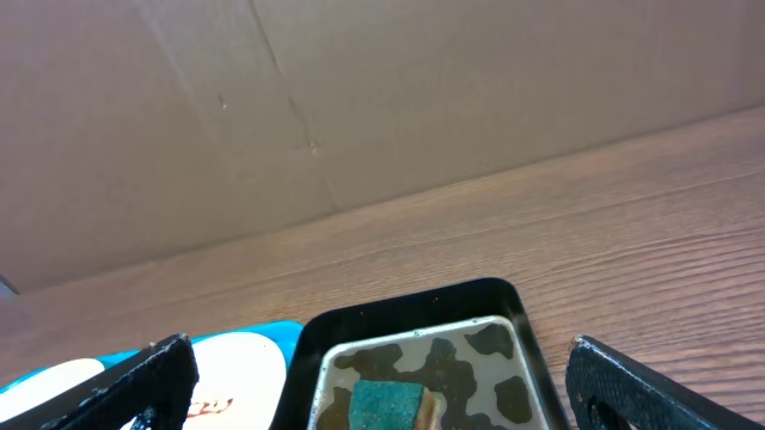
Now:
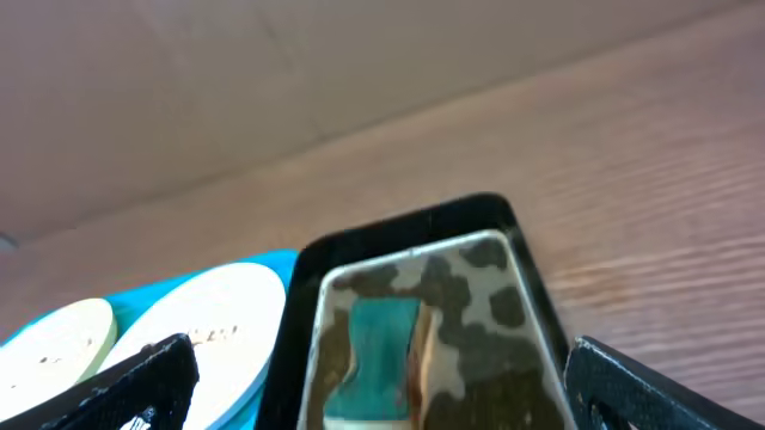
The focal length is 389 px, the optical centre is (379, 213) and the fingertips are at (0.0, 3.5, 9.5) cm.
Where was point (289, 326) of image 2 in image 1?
[288, 404]
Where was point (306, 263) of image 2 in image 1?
[309, 338]
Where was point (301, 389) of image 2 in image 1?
out of view
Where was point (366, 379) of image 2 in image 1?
out of view
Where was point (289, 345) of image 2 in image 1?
[287, 424]
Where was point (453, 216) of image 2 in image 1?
[459, 299]
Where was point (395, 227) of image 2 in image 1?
[400, 307]
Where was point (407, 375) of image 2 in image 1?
out of view
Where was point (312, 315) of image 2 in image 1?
[312, 394]
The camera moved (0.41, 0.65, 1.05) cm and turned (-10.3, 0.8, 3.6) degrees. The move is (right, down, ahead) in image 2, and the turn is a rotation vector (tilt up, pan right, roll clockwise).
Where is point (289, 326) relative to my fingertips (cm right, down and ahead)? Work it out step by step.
Same point in image 1: (288, 404)
Lens distortion: small
With the camera's turn undone = (288, 404) rotated by (10.3, -0.8, -3.6) degrees = (298, 329)
Shift in x = 298 − 289 = 9 px, too small to triangulate
Depth ≈ 30.2 cm
Right of the camera = (x − centre x) × depth ÷ focal length = (289 − 379) × 30.2 ÷ 389 = -7.0 cm
Down from the camera = (y − centre y) × depth ÷ focal length = (326 − 213) × 30.2 ÷ 389 = 8.8 cm
From the fingertips = (right, down, depth) − fingertips = (-7.0, 8.8, 30.2) − (0.0, 3.5, 9.5) = (-7.0, 5.3, 20.7) cm
Would closing now pinch that exact spot? no
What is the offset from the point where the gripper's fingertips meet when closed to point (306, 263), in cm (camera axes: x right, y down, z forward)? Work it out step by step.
Same point in image 1: (309, 338)
Lens distortion: small
With the camera's turn undone = (309, 338) rotated by (10.3, -0.8, -3.6) degrees = (312, 269)
Shift in x = 312 − 306 = 6 px, too small to triangulate
Depth ≈ 34.5 cm
Right of the camera = (x − centre x) × depth ÷ focal length = (306 − 379) × 34.5 ÷ 389 = -6.5 cm
Down from the camera = (y − centre y) × depth ÷ focal length = (263 − 213) × 34.5 ÷ 389 = 4.4 cm
From the fingertips = (right, down, depth) − fingertips = (-6.5, 4.4, 34.5) − (0.0, 3.5, 9.5) = (-6.5, 0.9, 25.0) cm
Would closing now pinch that exact spot? no
